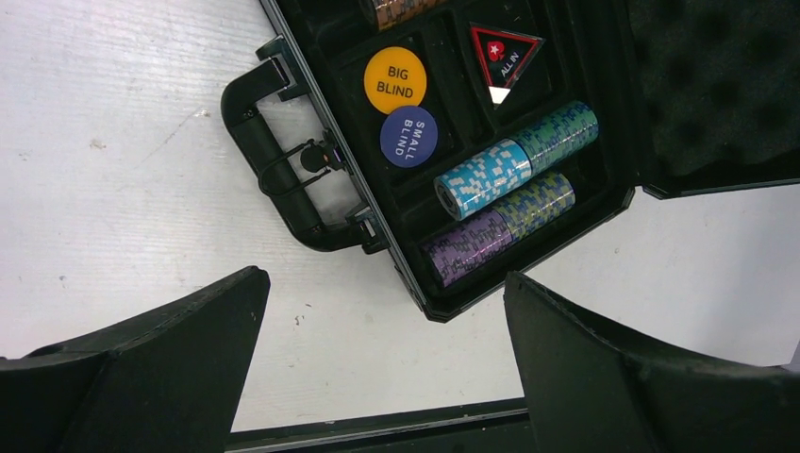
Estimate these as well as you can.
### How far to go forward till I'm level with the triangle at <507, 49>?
23.2cm

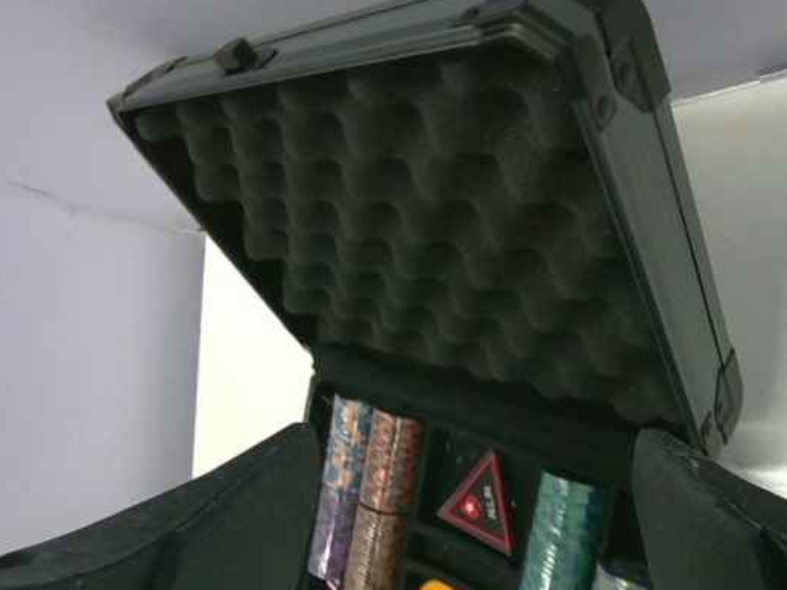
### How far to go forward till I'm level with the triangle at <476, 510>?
12.1cm

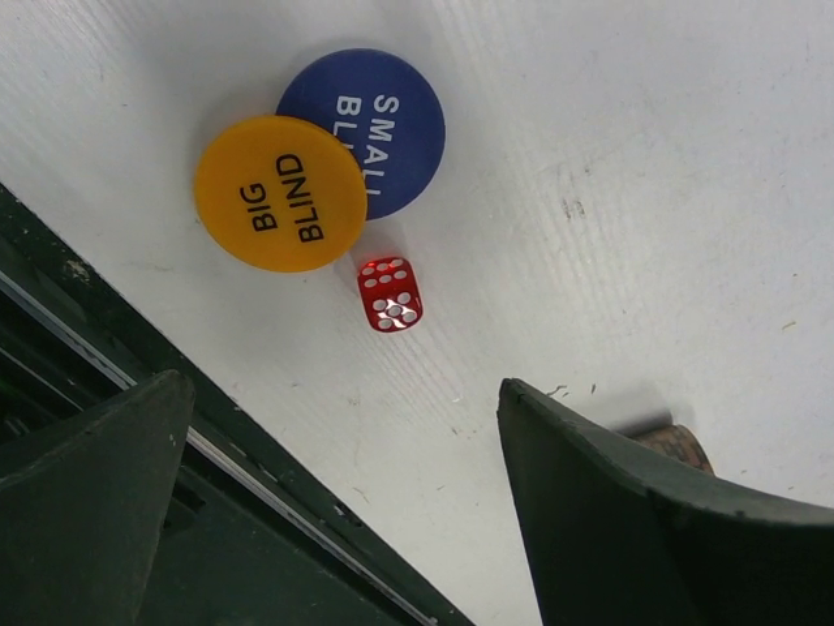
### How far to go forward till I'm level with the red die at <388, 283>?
3.8cm

